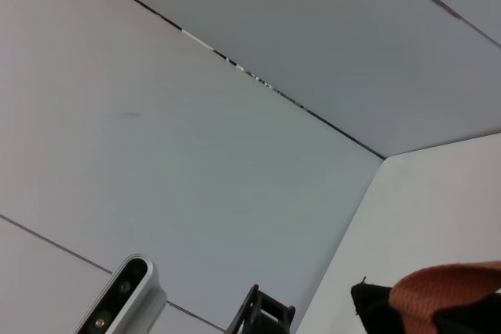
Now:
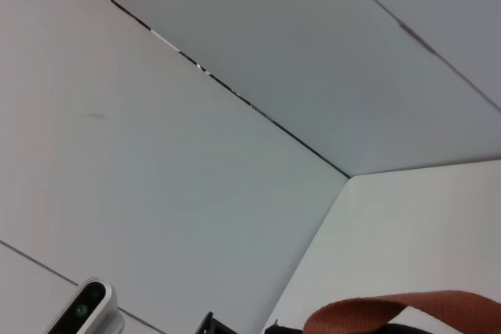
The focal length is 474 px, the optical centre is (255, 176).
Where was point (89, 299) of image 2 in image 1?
[131, 276]
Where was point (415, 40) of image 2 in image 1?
[439, 7]
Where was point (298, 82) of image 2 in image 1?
[324, 64]
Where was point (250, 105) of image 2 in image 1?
[279, 93]
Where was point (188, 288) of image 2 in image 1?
[228, 276]
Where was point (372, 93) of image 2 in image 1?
[400, 68]
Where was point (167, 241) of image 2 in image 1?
[206, 232]
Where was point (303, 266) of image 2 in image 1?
[342, 250]
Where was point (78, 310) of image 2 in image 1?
[122, 286]
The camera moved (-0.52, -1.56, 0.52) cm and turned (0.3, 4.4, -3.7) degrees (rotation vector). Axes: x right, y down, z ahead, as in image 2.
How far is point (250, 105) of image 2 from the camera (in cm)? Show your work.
In image 1: (279, 93)
Lens distortion: small
With the camera's turn undone = (279, 93) rotated by (-0.3, -4.4, 3.7) degrees = (248, 96)
Disparity in y = 96 − 105 = -9 px, too small to triangulate
Depth by eye ≈ 81.4 cm
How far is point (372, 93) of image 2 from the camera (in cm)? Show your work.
In image 1: (400, 68)
Lens distortion: small
With the camera's turn undone = (400, 68) rotated by (-0.3, -4.4, 3.7) degrees = (367, 81)
Disparity in y = 81 − 93 = -12 px
Pixels from centre = 81 − 176 = -95 px
Depth = (focal length × move down − pixels from centre × move ahead) / disparity = (474 × (-1.56) − (-95) × 0.52) / (-12) = (-739.44 − (-49.4)) / (-12) = -690.04 / (-12) = 57.5 cm
